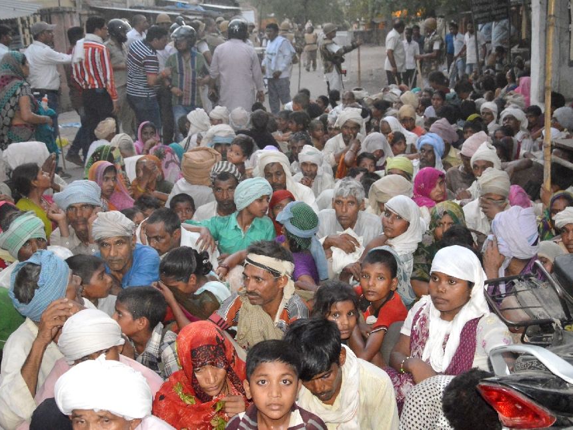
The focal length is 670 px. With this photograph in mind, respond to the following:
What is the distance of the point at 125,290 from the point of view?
4021 mm

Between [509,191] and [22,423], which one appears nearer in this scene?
[22,423]

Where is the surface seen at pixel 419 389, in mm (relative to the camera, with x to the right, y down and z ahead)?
(614, 807, 3123)

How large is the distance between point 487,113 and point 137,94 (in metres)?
5.71

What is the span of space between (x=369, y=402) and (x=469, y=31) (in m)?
16.5

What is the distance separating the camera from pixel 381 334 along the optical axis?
4.23 meters

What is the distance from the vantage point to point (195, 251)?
4.56m

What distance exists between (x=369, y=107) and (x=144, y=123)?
486 centimetres

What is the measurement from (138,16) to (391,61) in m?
8.19

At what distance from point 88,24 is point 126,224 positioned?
6.56 meters

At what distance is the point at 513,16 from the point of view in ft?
61.9

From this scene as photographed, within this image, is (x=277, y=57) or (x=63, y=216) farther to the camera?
(x=277, y=57)

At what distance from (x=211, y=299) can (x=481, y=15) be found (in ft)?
42.5

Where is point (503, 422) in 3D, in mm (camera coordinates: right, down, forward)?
(742, 711, 2313)

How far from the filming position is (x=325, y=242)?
5.66m

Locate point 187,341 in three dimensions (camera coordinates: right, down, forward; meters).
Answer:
(-0.49, 0.63, 3.35)

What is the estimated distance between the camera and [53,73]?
10305 millimetres

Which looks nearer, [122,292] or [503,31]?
[122,292]

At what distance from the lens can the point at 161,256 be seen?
17.0ft

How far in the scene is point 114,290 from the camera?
4.67 meters

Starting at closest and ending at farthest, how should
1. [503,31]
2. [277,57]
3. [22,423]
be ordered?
[22,423], [277,57], [503,31]

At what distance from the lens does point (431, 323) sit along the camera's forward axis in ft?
12.3

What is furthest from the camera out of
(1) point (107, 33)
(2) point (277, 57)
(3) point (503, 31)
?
(3) point (503, 31)
